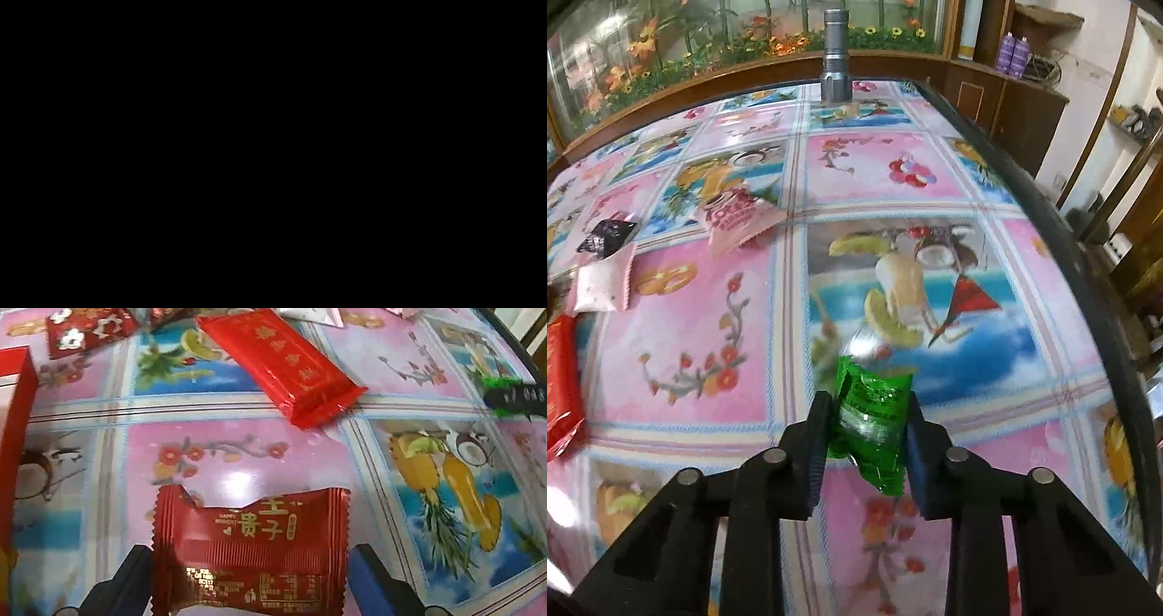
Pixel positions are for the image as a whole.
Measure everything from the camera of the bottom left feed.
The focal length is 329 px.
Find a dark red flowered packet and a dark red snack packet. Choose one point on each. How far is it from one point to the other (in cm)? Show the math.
Dark red flowered packet: at (87, 324), depth: about 19.3 cm
Dark red snack packet: at (249, 553), depth: about 10.8 cm
Gap in the image plane: about 17.0 cm
Depth gap = 19.3 - 10.8 = 8.5 cm
Total distance = sqrt(gap in the image plane^2 + depth gap^2) = sqrt(17.0^2 + 8.5^2) = 19.0 cm
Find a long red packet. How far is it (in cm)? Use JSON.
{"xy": [283, 364], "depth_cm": 19.5}
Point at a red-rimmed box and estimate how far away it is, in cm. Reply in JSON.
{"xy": [12, 433], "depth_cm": 13.6}
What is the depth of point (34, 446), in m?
0.156
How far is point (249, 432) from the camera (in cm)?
18.1
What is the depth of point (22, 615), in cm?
10.8
